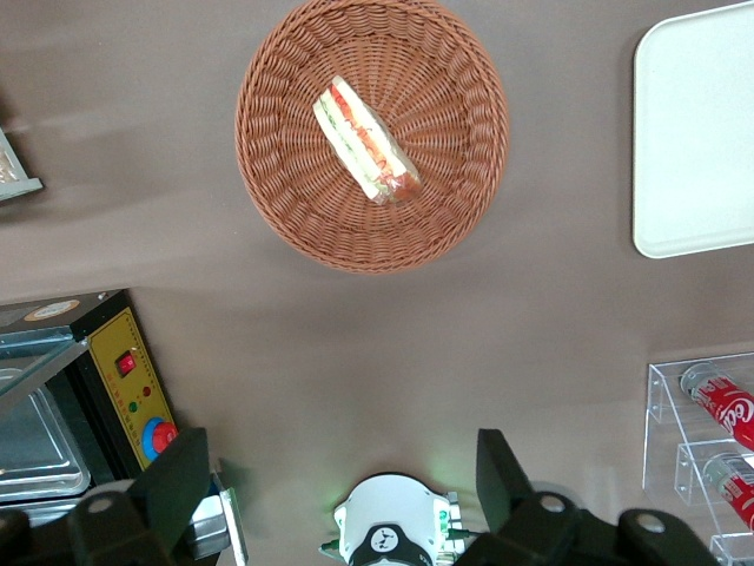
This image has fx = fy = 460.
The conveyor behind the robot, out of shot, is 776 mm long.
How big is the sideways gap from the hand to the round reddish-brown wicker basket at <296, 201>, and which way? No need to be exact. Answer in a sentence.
In the left-right direction, the round reddish-brown wicker basket at <296, 201> is displaced from the claw by 0.09 m left.
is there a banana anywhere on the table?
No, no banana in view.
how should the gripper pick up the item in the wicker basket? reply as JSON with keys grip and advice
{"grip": "gentle", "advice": "Close across the narrow width near the middle, use low force so the filling isn't squashed, and lift straight up clear of the rim."}
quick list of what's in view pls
Wicker basket, wrapped sandwich, white tray, two red-labelled bottles in a clear rack, black and yellow appliance, white robot-like device, dark gripper parts
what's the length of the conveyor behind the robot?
776 mm
